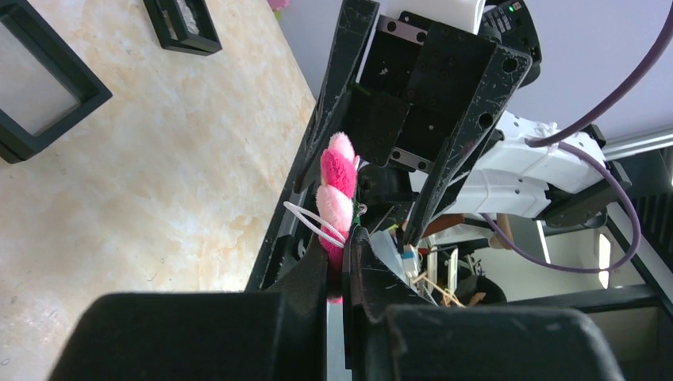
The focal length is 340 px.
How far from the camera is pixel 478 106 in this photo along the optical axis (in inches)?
7.58

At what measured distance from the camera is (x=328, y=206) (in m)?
0.127

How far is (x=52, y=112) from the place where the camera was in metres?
0.208

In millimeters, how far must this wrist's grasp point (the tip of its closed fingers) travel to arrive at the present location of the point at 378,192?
301

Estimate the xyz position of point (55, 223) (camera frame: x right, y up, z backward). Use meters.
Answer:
(-0.167, -0.019, -0.197)

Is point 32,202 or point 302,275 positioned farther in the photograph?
point 32,202

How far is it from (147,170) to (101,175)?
0.124ft

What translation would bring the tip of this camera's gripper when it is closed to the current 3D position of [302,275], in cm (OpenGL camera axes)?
(-1.1, -0.4, 5.5)

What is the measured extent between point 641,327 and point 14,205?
16.044ft

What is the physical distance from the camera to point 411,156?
9.64 inches

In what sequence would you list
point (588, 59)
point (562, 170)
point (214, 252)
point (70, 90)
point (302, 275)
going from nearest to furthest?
point (302, 275) → point (70, 90) → point (214, 252) → point (562, 170) → point (588, 59)

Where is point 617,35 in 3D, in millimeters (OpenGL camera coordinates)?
(486, 275, -600)

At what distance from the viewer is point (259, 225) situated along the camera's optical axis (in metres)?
0.390

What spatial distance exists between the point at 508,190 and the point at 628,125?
18.71 inches

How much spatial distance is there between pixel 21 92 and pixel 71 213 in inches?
2.92

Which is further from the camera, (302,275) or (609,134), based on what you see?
(609,134)

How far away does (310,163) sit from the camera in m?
0.188

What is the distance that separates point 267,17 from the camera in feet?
1.823

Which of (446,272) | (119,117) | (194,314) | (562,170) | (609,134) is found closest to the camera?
(194,314)

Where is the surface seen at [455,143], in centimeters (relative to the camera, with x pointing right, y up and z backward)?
(6.3, 2.6, -19.1)

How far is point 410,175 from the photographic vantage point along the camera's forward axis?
46.8 centimetres

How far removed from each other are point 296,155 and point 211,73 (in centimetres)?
18.6

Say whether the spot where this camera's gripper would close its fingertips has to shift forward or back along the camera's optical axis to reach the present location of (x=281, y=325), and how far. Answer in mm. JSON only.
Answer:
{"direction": "back", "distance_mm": 110}

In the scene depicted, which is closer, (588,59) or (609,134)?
(588,59)

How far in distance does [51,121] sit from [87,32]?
0.084m

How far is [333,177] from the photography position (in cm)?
13.1

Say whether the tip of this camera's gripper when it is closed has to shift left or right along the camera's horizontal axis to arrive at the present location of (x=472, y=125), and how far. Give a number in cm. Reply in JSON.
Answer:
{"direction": "right", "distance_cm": 7.3}
